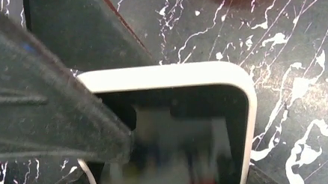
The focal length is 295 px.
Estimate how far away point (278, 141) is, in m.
0.271
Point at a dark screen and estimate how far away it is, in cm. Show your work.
Position in the image: (173, 176)
Edges: (81, 164), (248, 164)
Span in the image = 248 - 81 = 167 px
Actual span ≈ 7.3 cm
Depth = focal length × actual span / span in the image = 295 × 7.3 / 167 = 12.9 cm
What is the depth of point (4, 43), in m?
0.080
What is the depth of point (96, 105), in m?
0.099
